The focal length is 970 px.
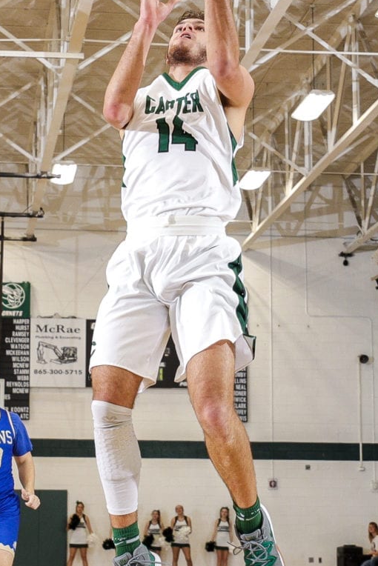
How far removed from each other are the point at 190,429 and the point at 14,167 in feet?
23.5

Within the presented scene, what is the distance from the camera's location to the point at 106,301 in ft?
11.8

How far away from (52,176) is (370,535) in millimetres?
10232

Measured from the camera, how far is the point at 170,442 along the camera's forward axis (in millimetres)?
21907

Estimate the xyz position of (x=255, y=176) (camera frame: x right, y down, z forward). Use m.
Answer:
(1.21, -1.94, 17.70)

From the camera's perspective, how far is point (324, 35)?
17.2 m

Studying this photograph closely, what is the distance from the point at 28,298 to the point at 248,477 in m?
18.9

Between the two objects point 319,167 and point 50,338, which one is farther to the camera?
point 50,338

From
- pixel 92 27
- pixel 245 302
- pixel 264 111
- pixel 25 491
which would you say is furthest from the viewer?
pixel 264 111

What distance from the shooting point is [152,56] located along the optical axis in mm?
17653

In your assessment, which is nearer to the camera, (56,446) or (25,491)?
(25,491)

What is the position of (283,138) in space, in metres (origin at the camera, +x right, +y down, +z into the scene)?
(2.07, -3.17, 21.17)

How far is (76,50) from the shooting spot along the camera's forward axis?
1365cm

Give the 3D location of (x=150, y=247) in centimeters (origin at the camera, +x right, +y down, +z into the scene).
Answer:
(-14, -13, 363)

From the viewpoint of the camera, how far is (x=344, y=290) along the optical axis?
23242mm

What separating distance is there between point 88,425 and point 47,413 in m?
0.97

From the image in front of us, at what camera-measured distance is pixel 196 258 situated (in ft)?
11.7

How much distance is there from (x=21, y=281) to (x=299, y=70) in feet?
26.4

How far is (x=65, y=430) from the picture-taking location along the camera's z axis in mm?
21636

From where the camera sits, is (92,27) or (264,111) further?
(264,111)

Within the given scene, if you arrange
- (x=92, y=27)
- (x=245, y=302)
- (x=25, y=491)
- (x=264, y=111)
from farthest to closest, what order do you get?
(x=264, y=111)
(x=92, y=27)
(x=25, y=491)
(x=245, y=302)

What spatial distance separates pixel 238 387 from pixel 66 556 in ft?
17.6

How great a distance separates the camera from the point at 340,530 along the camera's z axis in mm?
22088
